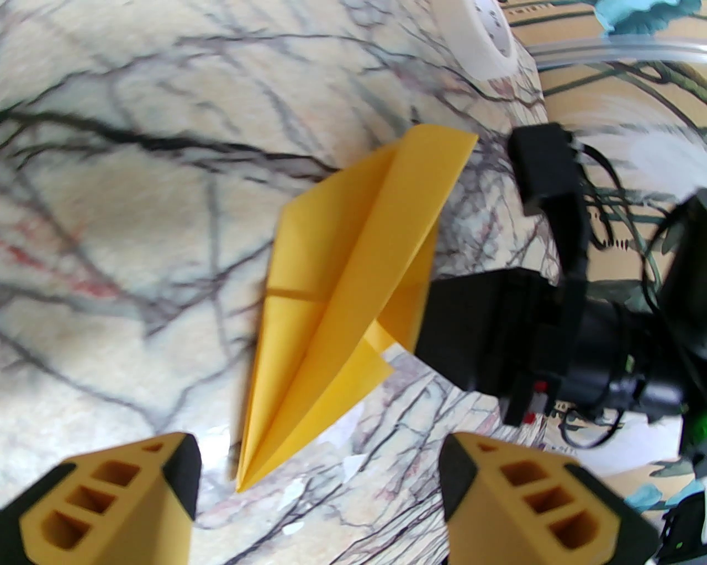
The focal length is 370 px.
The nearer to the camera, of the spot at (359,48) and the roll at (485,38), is the spot at (359,48).
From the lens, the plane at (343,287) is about 7 in away.
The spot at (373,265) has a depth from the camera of 6 in.
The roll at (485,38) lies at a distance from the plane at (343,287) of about 10 in.
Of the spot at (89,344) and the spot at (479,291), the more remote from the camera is the spot at (479,291).
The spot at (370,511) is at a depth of 9 in.
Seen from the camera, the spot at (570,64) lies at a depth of 18 in.
